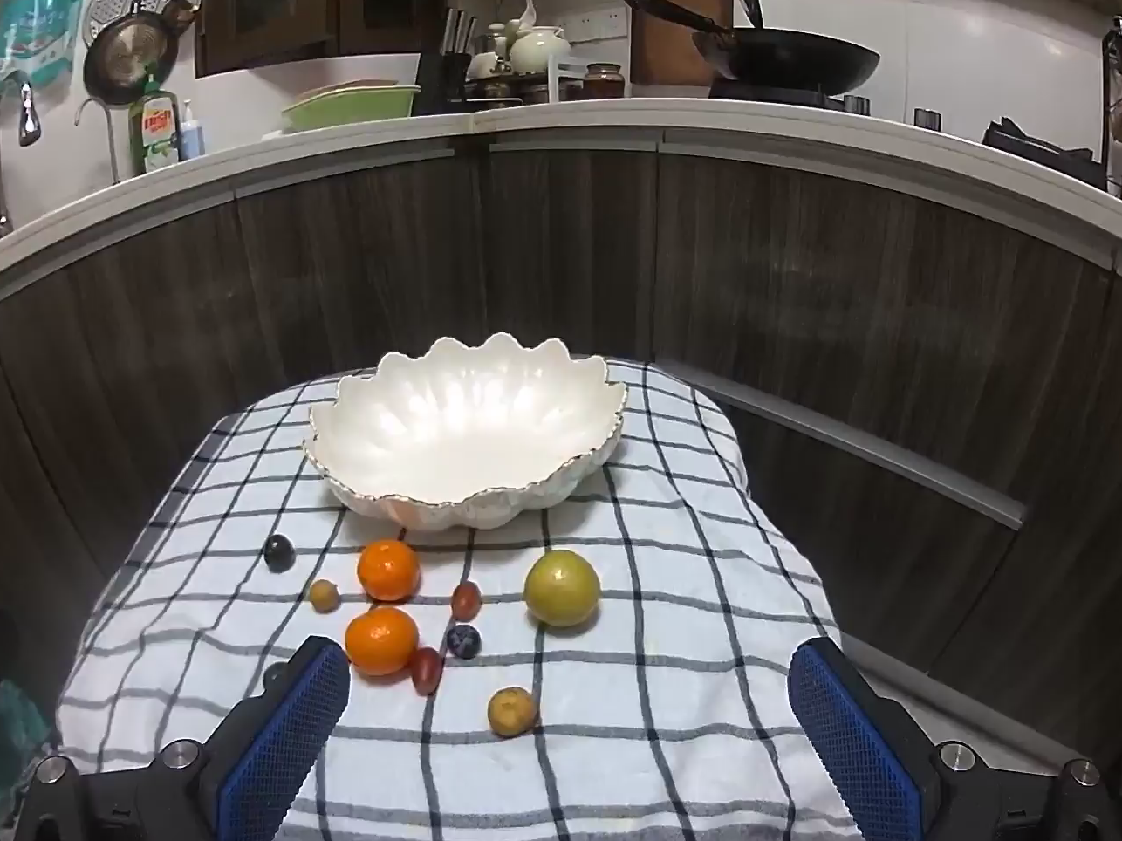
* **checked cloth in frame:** Yes
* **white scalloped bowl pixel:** (466, 438)
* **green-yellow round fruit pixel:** (562, 588)
